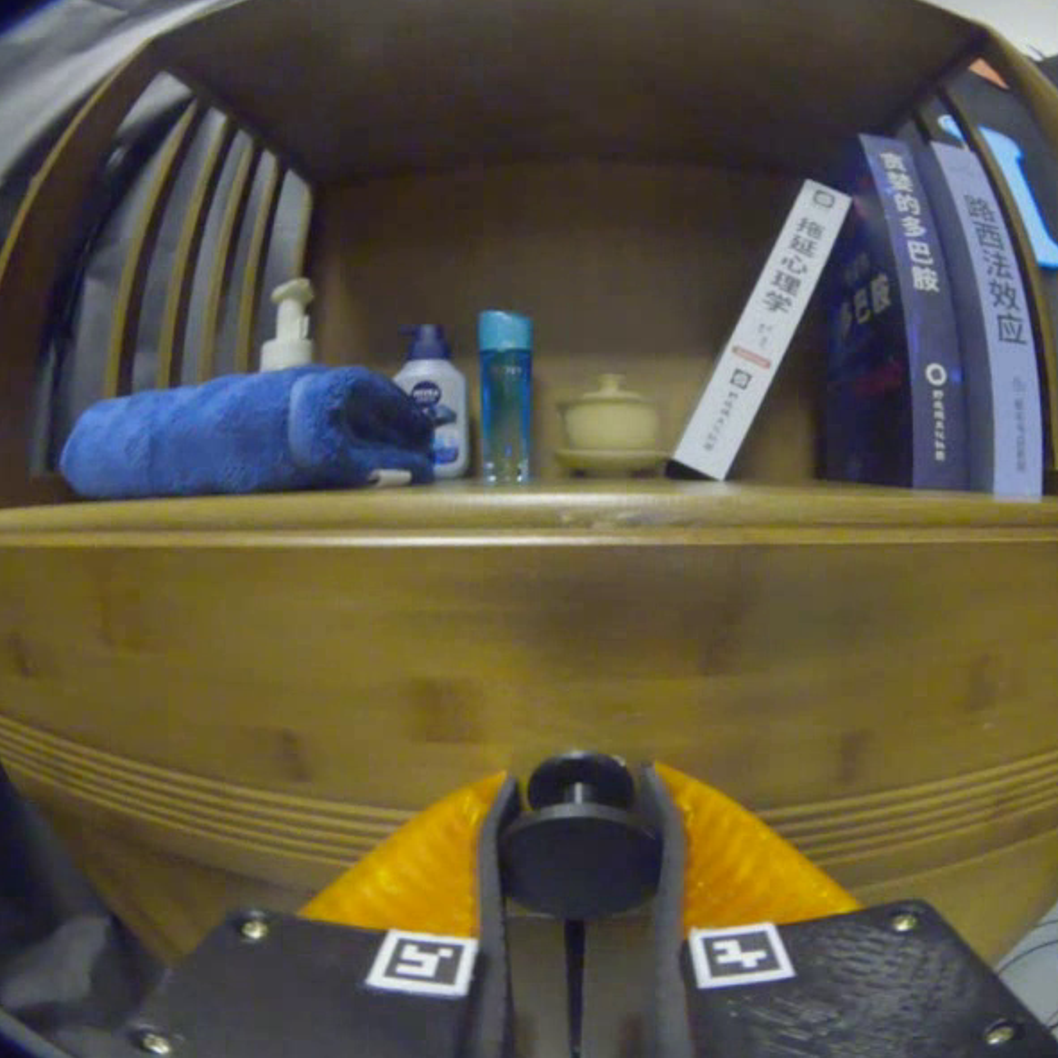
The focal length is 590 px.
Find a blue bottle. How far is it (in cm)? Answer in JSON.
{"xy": [502, 330], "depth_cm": 41.9}
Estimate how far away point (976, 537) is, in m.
0.146
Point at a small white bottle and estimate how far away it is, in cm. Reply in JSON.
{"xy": [430, 375], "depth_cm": 41.5}
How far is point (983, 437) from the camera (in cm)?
26.0
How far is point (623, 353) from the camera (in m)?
0.522
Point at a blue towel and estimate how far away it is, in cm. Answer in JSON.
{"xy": [294, 428], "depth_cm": 21.1}
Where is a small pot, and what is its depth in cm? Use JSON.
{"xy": [613, 419], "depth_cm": 40.7}
